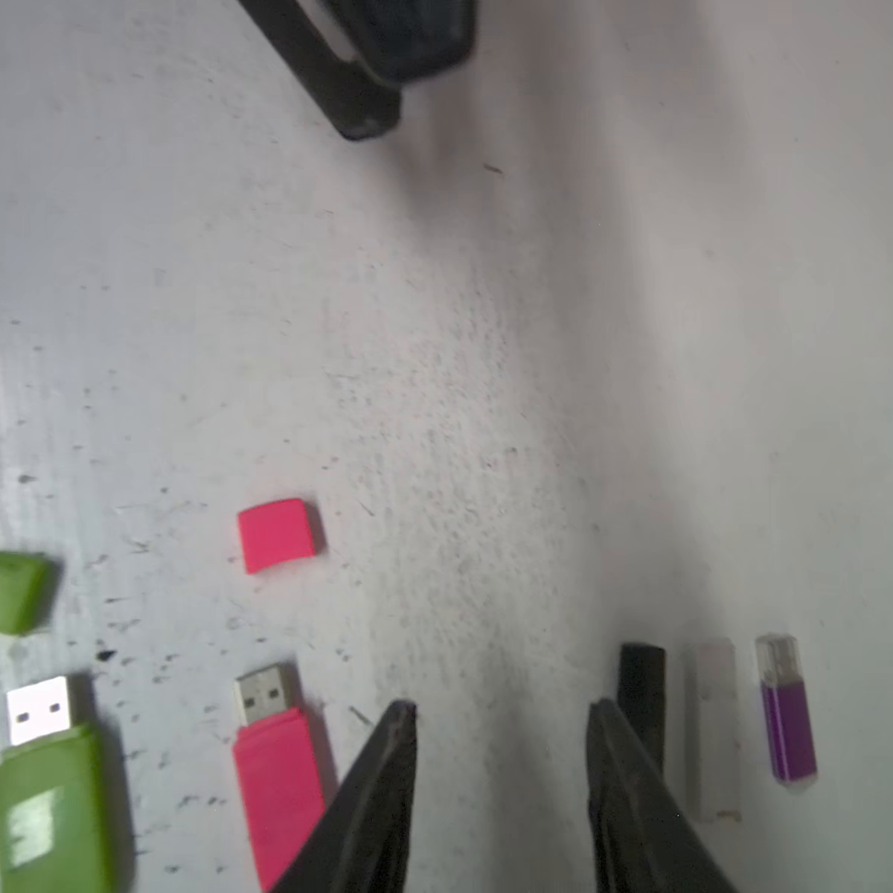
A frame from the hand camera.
If you widened the canvas to add room next to the pink drive near (277, 780) on the side away from the black capped drive near (641, 687), which edge would you extend, left or right? -> left
Would you be wrong to say the pink drive near (277, 780) is in neither the centre nor the right of the picture? -> no
If the goal is to get the black capped drive near (641, 687) farther from the photo's vertical midline, should I tap its right or left side? -> left
